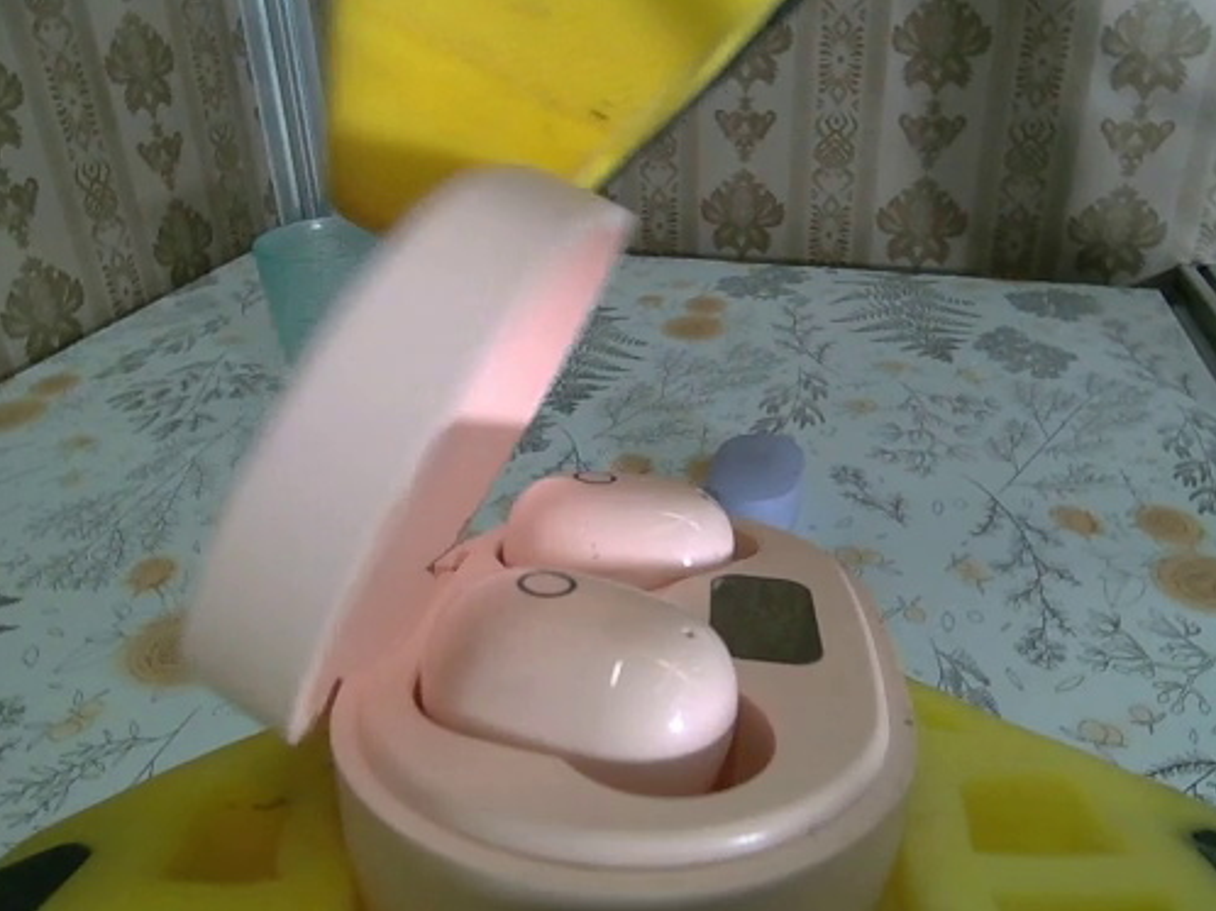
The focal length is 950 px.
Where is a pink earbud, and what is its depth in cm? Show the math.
Location: (575, 665)
Edges: (433, 621), (733, 724)
Span in the image = √((733 - 433)² + (724 - 621)²) = 317 px
True span ≈ 2.1 cm
Distance from the camera = focal length × true span / span in the image = 950 × 2.1 / 317 = 6.3 cm
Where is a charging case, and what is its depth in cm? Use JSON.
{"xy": [494, 858], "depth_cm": 4.9}
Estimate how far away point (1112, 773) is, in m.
0.068
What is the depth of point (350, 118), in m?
0.080
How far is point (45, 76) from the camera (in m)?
0.612
